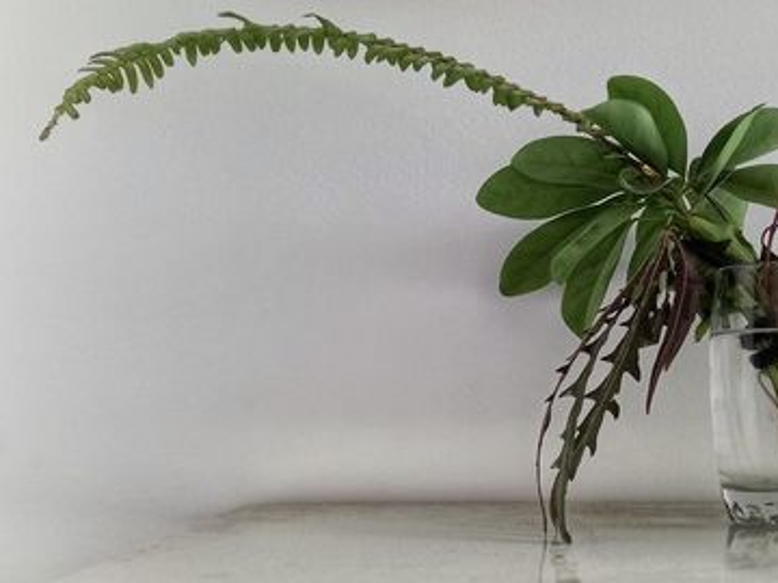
### Estimate the distance from the camera to the fern leaf at pixel 290,39. (in inches)
28.6in

### Give an estimate of the distance between the burgundy leaf at pixel 677,318 and the fern leaf at pixel 290,39. (in inches)
8.3in

### How long is the burgundy leaf at pixel 677,318, as best you can tell in inches?
2.7in

